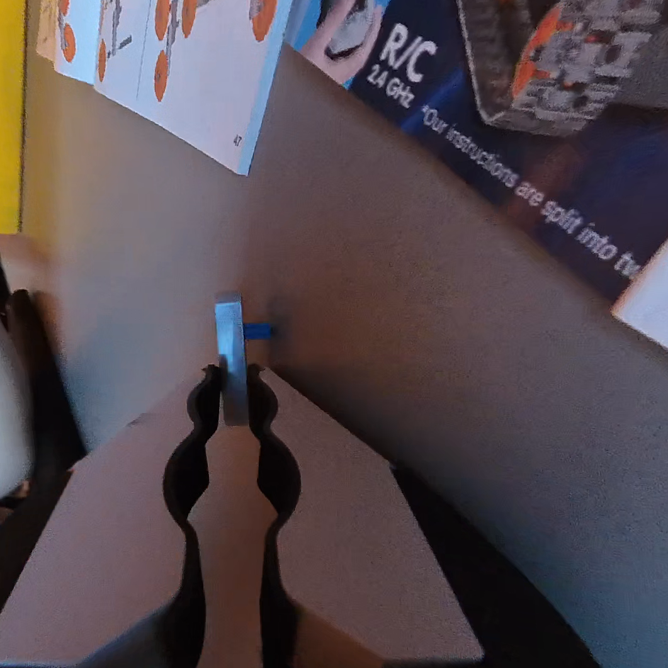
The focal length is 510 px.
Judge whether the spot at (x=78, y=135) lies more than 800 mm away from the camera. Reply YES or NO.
NO
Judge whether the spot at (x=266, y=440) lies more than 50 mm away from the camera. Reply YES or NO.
YES
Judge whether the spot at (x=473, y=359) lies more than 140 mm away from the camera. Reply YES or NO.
NO
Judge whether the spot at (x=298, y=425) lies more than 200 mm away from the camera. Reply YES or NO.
NO
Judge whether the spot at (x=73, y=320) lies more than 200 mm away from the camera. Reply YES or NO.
YES
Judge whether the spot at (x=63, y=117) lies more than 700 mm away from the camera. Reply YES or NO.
NO
